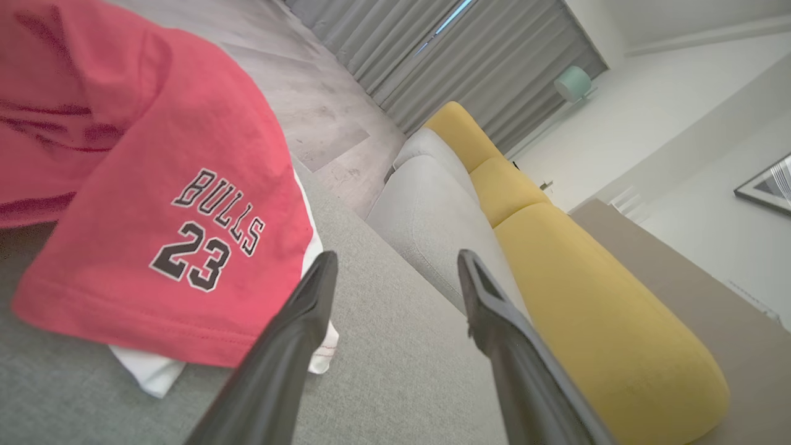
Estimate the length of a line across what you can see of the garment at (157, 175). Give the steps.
True span ≈ 15.3 cm
Edge pixels: (157, 26), (157, 354)
Span in the image = 354 − 26 = 328 px
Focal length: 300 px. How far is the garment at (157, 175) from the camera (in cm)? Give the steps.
Distance from the camera = focal length × true span / span in the image = 300 × 15.3 / 328 = 14.0 cm
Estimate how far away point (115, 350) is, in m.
0.130
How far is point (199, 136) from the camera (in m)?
0.153
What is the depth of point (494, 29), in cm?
302.2
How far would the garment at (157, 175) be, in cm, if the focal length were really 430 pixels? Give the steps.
Distance from the camera = focal length × true span / span in the image = 430 × 15.3 / 328 = 20.1 cm
